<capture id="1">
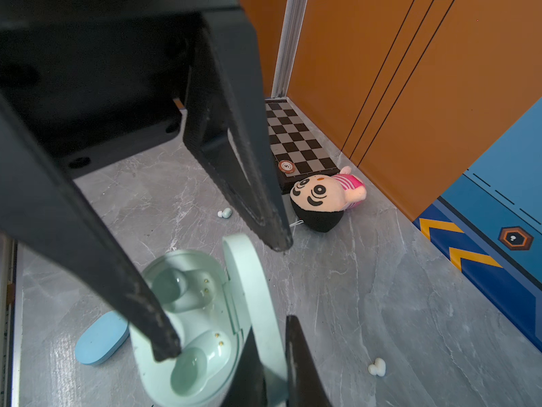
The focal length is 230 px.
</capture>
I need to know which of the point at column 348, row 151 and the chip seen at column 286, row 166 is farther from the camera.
The point at column 348, row 151.
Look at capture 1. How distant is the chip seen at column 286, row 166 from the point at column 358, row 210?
7.8 inches.
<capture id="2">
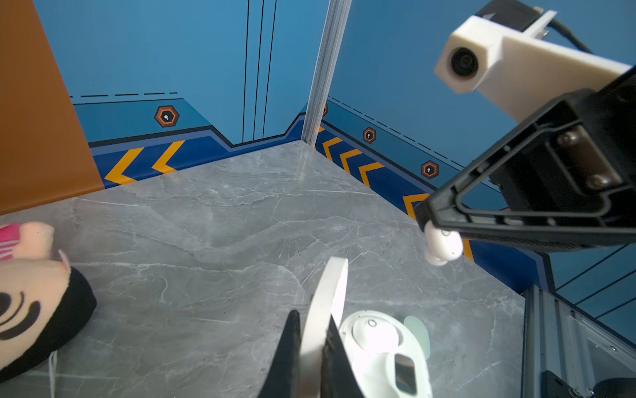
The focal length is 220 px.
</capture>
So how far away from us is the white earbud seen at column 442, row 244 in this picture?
4.5 inches.
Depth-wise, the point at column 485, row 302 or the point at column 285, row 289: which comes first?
The point at column 285, row 289.
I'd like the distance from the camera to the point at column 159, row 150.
19.5 inches.
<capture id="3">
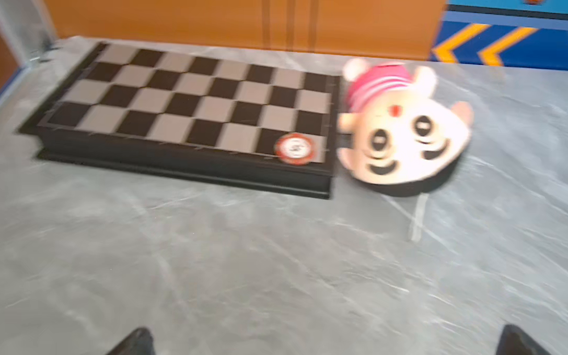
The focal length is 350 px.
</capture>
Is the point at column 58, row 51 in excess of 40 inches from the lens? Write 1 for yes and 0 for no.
0
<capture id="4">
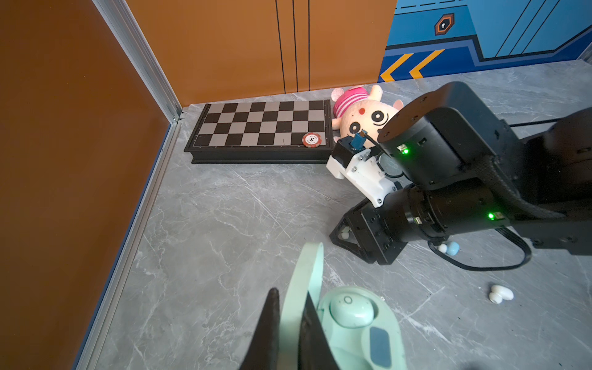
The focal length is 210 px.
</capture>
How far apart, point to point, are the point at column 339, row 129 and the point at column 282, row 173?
6.1 inches.
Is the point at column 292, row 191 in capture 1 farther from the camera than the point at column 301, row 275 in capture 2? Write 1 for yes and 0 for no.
1
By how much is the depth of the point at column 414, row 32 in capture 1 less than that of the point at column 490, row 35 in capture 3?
2.9 inches.
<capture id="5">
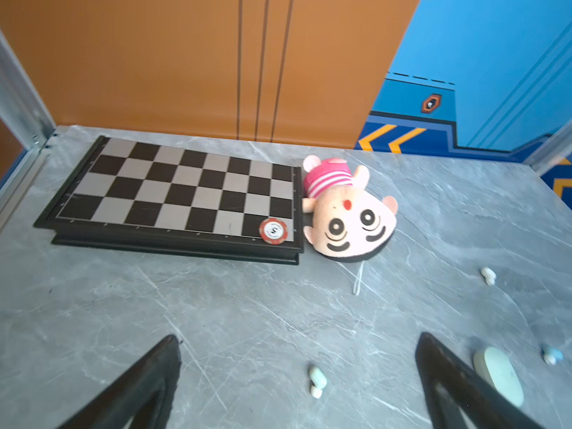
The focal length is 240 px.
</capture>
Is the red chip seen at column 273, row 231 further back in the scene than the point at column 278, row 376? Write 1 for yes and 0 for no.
1
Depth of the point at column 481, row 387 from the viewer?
2.5 inches.
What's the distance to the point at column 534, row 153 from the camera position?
26.3 inches.
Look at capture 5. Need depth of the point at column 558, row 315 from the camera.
15.1 inches.
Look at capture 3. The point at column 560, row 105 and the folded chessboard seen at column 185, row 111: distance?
20.9 inches.
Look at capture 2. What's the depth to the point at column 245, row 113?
23.9 inches.
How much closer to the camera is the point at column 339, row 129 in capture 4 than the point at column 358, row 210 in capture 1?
3.2 inches.
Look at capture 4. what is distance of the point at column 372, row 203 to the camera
10.0 inches.
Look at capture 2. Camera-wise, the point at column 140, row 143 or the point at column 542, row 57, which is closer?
The point at column 542, row 57.
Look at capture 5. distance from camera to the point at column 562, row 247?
19.0 inches.
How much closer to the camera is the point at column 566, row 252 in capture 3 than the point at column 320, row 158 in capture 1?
9.1 inches.
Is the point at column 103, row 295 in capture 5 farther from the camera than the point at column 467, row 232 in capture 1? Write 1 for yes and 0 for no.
0
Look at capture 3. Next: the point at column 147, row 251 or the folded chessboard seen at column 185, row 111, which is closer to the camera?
The point at column 147, row 251.
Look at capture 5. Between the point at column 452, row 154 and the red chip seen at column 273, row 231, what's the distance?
23.2 inches.
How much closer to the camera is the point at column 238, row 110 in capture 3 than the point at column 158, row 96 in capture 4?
6.9 inches.
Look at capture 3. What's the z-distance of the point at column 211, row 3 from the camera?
20.5 inches.
